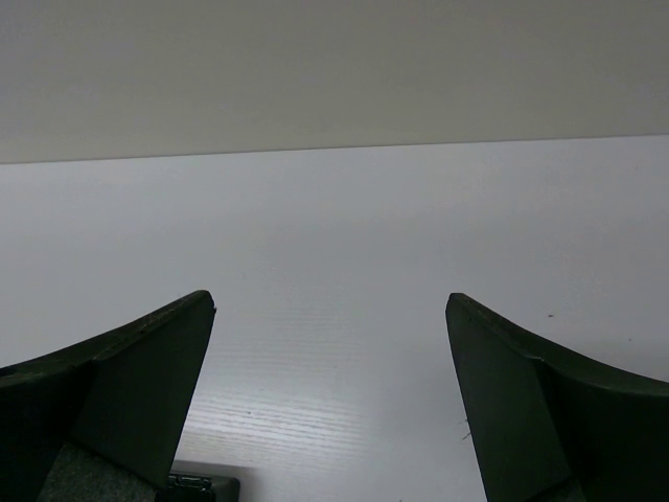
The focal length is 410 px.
farther target (the spot at <536, 457>, the spot at <569, 241>): the spot at <569, 241>
more distant of the spot at <613, 168> / the spot at <504, 459>: the spot at <613, 168>
est. distance the spot at <517, 150> to the spot at <155, 261>: 41.3 cm
the spot at <517, 150> camera depth: 42.9 cm
the spot at <613, 168> to the spot at <536, 457> straight line: 41.6 cm
viewer distance to the spot at <307, 189>: 45.5 cm
